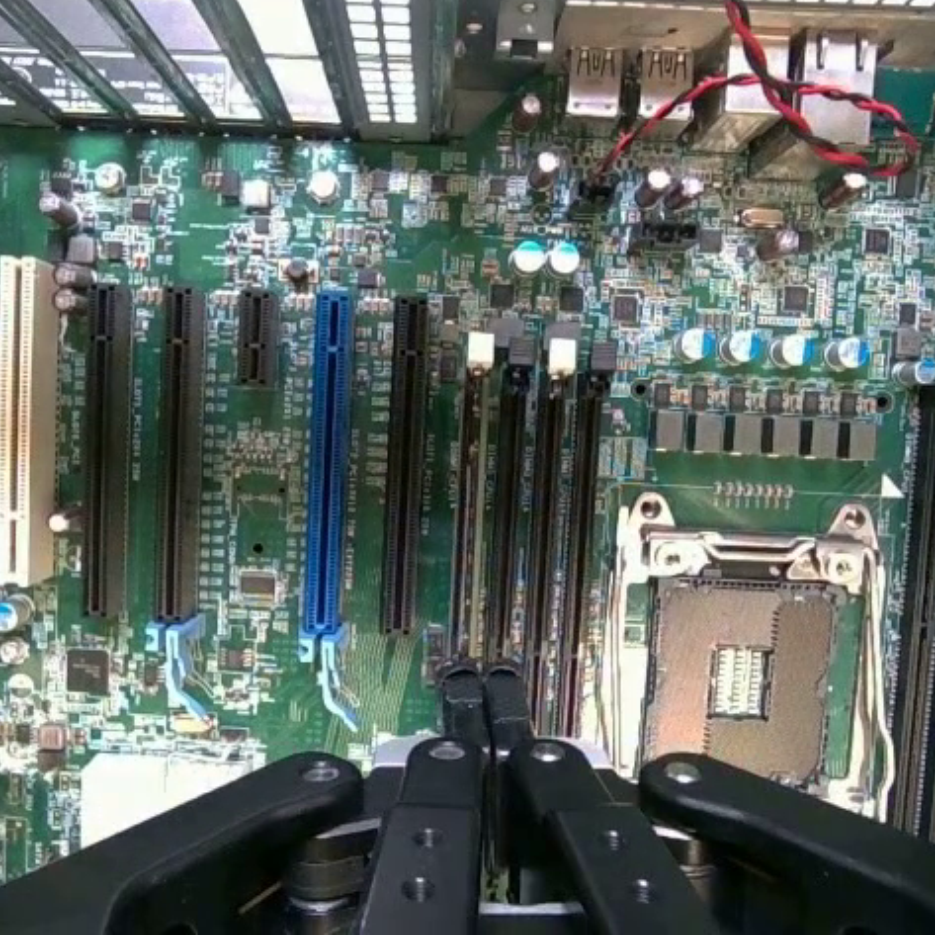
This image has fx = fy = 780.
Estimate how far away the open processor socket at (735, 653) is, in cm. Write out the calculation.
True size: about 7.3 cm
Edge pixels: (610, 648), (883, 661)
Apparent size = sqrt((883 - 610)^2 + (661 - 648)^2) = 273 px
Distance from the camera = focal length * true size / apparent size = 780 * 7.3 / 273 = 20.9 cm
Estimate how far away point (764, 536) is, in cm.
21.1
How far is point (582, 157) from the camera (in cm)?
20.7
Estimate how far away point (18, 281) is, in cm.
19.8
